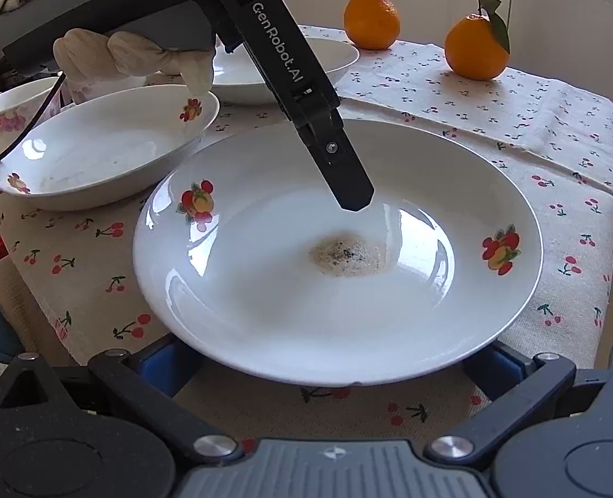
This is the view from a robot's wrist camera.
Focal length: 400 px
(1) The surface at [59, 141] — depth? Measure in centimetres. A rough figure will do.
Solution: Roughly 30 centimetres.
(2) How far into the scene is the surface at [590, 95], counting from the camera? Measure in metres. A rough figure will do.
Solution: Roughly 0.41 metres.
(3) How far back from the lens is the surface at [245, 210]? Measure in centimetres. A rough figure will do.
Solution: Roughly 20 centimetres.
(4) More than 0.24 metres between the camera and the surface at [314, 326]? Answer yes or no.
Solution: No.
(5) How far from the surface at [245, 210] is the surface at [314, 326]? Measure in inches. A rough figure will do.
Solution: Roughly 3 inches.
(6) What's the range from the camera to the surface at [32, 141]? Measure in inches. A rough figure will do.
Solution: Roughly 11 inches.
